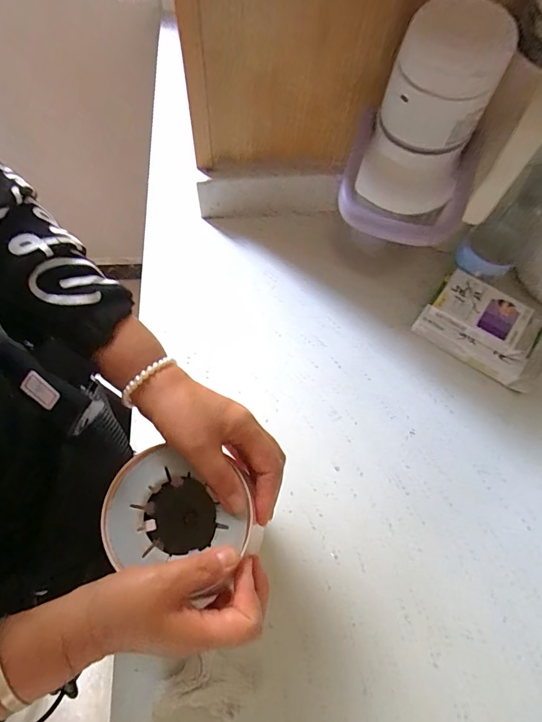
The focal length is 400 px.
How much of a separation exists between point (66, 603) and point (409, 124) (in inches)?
17.91

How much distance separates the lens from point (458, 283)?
49.2 cm

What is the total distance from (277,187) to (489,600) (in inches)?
20.67

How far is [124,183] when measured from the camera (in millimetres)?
1001

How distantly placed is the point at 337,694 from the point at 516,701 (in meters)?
0.167

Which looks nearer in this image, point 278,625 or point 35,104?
point 278,625

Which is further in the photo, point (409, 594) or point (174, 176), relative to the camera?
point (174, 176)

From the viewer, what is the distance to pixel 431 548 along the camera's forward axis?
1.328 ft

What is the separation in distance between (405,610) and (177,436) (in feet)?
1.001

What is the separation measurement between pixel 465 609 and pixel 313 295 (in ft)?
1.265

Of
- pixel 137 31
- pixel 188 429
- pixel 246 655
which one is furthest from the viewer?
pixel 137 31

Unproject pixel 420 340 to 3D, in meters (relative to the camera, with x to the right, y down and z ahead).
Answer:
(0.177, -0.021, 0.498)

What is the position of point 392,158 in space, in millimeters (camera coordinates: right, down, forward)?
(112, -189, 407)

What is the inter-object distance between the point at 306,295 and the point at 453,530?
0.319 m

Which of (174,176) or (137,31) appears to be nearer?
(137,31)

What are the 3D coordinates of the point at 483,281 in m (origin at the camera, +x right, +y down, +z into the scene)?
(0.242, -0.088, 0.491)

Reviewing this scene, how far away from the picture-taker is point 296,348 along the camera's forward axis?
1.604 ft

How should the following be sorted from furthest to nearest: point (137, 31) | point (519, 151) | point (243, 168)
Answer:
point (137, 31) > point (243, 168) > point (519, 151)

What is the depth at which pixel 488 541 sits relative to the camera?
0.414m

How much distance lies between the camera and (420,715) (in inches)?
13.53

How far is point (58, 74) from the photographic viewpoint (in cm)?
86.0

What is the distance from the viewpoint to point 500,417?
46.8 centimetres

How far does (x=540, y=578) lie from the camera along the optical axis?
15.95 inches
